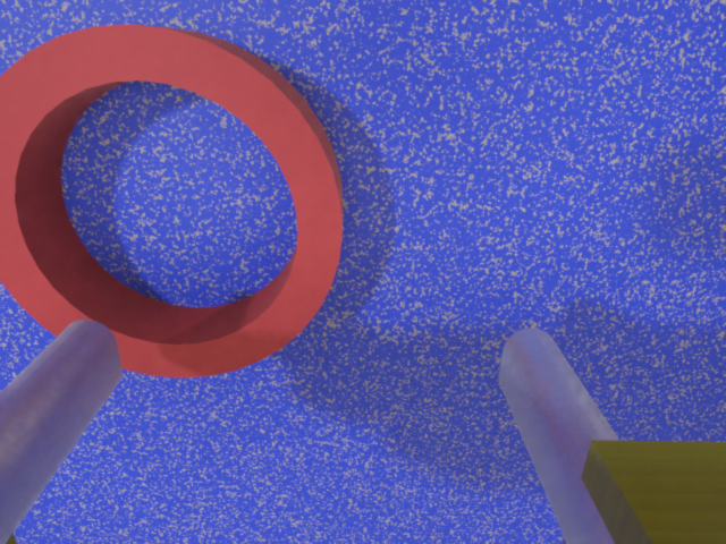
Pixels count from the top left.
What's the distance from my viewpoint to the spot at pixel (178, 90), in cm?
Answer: 14.8 centimetres.
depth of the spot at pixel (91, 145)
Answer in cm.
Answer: 15.4 centimetres.
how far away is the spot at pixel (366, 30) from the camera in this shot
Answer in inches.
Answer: 5.6 inches.
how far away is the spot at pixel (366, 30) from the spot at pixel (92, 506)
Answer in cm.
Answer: 21.6 centimetres.
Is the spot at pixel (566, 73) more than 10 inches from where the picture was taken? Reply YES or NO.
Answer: NO.
